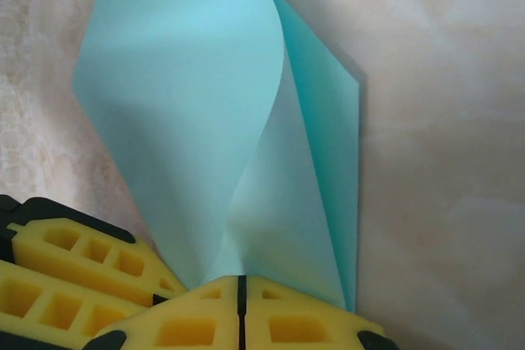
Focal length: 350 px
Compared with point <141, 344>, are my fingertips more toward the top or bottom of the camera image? top
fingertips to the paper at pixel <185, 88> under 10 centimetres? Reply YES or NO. YES
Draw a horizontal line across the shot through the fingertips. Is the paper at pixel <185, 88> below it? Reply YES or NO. NO
